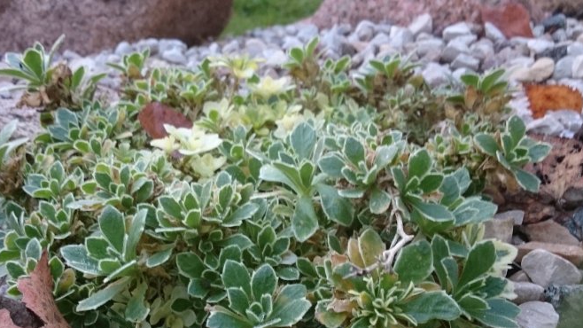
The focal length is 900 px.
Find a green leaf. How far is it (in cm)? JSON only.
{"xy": [431, 307], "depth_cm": 37.2}
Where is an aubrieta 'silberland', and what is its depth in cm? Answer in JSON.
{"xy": [260, 204], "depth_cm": 42.9}
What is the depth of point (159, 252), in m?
0.406
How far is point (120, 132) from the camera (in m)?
0.530
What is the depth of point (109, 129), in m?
0.516
